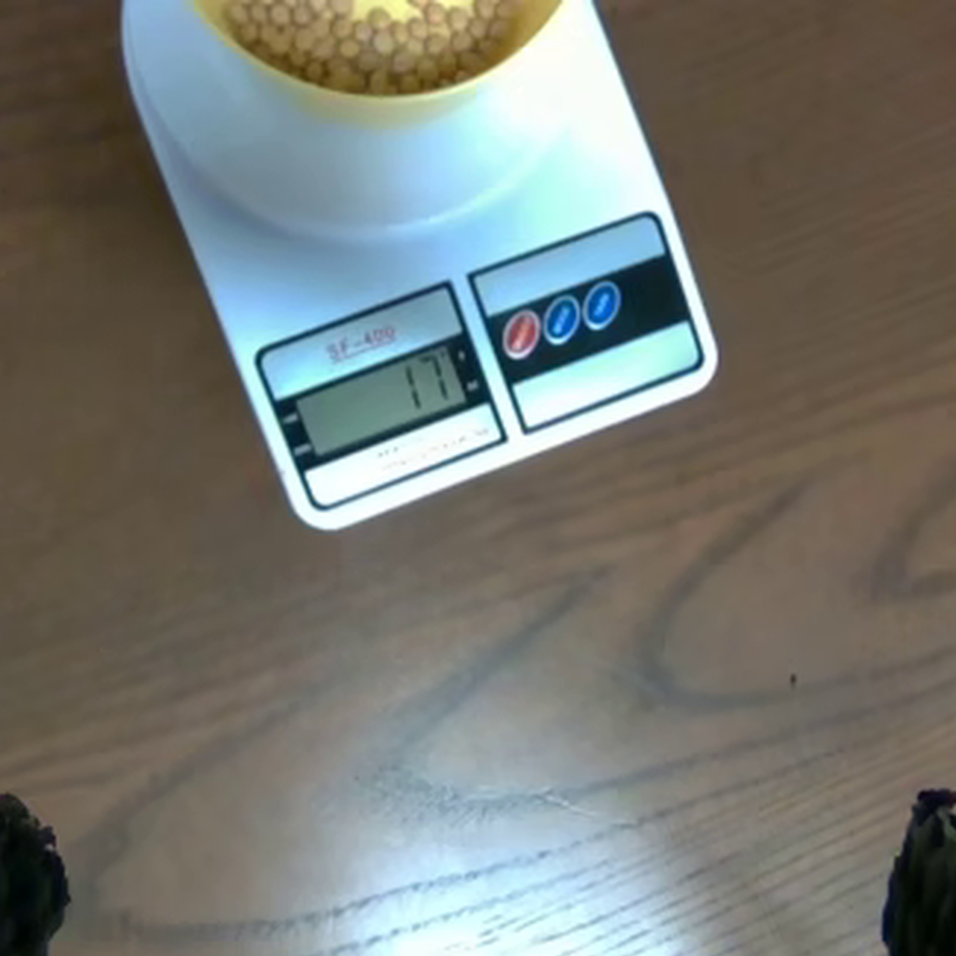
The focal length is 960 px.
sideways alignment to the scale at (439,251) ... left: 14 mm
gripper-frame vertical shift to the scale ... up: 18 mm
